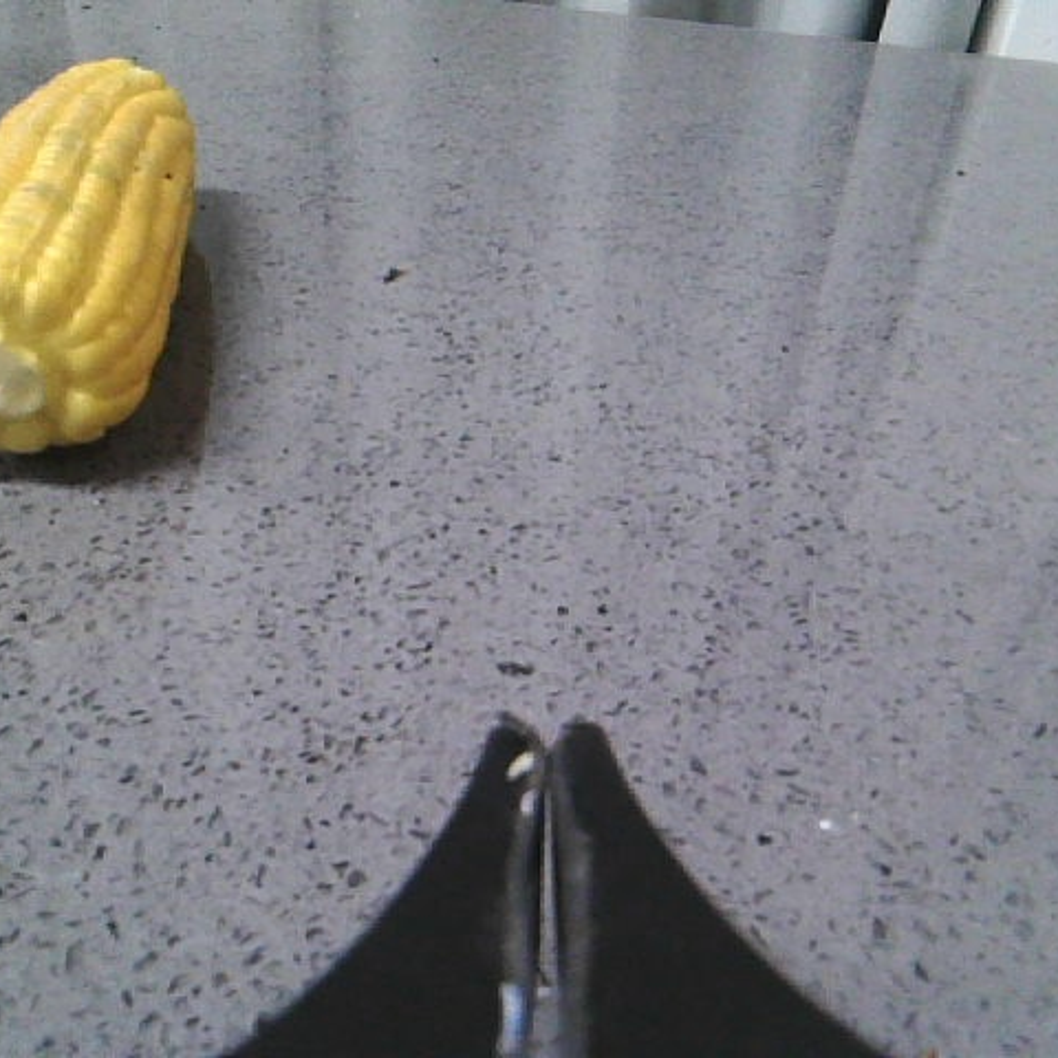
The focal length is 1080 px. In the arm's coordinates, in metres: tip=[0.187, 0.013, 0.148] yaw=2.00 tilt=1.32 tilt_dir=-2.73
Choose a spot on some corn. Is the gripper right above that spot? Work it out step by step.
Corn: pixel (45, 254)
Where the gripper would land: (539, 1004)
Error right in the picture ≈ -0.092 m
Error up in the picture ≈ 0.117 m
Picture right, in the arm's axes = (cos(yaw), sin(yaw)) = (cos(2.00), sin(2.00)) = (-0.416, 0.909)
Picture up, in the arm's axes = (-sin(yaw), cos(yaw)) = (-0.909, -0.416)
Move = error right × picture right + error up × picture up = -0.092 × (-0.416, 0.909) + 0.117 × (-0.909, -0.416) = (-0.068, -0.132) m
Goal = tip + move = (0.187, 0.013) + (-0.068, -0.132) = (0.119, -0.119) m
Distance to move = √((-0.068)² + (-0.132)²) = 0.148 m
Lined up (within 0.02 m)? 0.148 ≥ 0.02, so no
